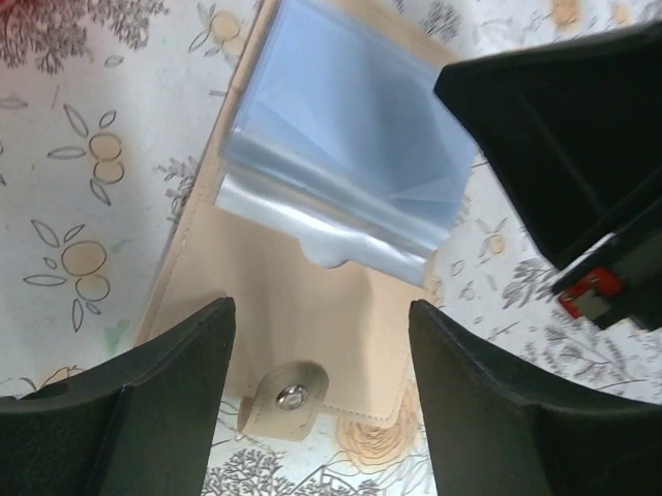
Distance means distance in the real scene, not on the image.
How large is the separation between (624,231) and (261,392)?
124mm

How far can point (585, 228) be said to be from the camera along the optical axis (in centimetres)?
12.5

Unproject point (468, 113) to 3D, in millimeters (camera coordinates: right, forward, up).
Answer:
(47, 153, 46)

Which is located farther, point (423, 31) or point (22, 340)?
point (423, 31)

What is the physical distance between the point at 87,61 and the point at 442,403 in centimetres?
14.9

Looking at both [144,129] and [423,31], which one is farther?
[423,31]

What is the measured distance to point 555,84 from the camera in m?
0.124

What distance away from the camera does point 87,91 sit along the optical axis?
0.142 m

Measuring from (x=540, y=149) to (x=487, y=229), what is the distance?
0.081m

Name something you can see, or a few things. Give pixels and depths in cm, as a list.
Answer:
- metal snap (292, 395): 16.5 cm

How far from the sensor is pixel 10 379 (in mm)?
133

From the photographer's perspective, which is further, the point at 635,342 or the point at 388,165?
the point at 635,342

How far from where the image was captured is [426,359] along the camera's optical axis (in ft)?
0.416

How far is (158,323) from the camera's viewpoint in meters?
0.150

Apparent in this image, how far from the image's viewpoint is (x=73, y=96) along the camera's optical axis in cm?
14.1

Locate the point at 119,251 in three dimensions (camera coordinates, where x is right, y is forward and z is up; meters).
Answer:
(-0.070, 0.146, -0.001)

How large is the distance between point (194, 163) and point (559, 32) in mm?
201

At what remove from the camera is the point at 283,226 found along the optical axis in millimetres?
165
